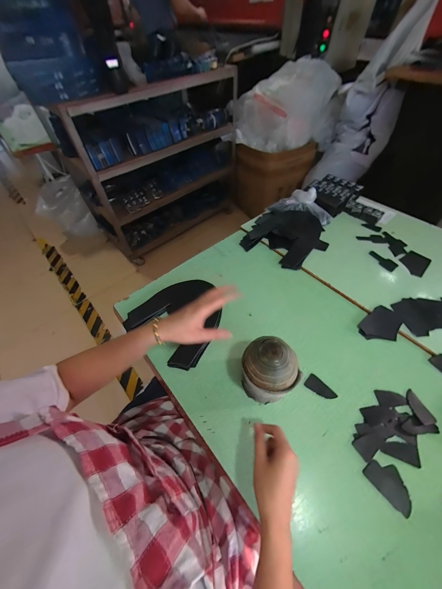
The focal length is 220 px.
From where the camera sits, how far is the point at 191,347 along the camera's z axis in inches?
21.54

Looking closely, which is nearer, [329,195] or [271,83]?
[329,195]

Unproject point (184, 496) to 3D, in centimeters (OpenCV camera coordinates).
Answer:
(-5.0, 27.8, 29.7)

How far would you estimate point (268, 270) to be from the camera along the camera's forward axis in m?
0.702

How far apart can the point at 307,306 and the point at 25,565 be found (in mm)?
629

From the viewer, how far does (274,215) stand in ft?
2.726

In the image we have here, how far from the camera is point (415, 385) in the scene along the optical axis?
479mm

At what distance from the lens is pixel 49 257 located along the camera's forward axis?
1767 millimetres

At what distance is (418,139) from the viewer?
4.712 ft

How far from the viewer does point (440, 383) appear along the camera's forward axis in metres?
0.478

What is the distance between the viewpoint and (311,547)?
1.153 ft

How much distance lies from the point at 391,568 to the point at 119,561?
0.432 metres

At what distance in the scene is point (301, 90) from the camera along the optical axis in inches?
55.60

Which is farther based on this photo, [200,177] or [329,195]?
[200,177]

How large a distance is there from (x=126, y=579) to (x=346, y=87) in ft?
9.144

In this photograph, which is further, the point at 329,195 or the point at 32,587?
the point at 329,195

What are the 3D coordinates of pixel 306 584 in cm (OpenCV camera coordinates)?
(13.0, 44.1, 32.7)

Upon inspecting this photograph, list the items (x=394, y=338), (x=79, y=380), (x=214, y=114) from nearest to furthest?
(x=79, y=380) < (x=394, y=338) < (x=214, y=114)

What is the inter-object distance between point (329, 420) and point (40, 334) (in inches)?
68.34

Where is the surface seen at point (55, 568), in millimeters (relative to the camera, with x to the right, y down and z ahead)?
(-115, 190, 149)

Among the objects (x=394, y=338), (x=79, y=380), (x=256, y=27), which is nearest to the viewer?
(x=79, y=380)

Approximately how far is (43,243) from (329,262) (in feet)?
7.436

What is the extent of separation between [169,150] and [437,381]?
1.623 m
